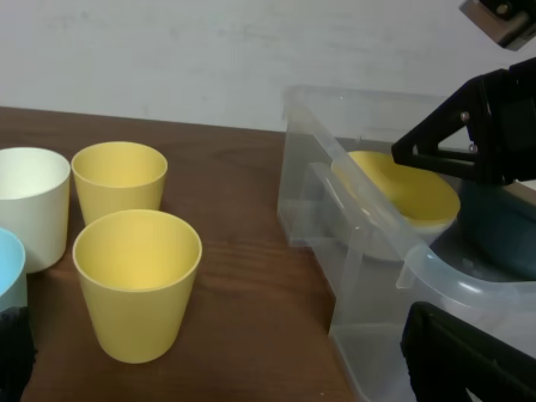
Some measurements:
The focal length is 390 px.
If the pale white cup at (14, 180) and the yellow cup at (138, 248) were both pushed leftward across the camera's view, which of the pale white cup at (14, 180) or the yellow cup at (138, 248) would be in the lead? the pale white cup
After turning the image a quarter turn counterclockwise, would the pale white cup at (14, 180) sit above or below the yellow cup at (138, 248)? below
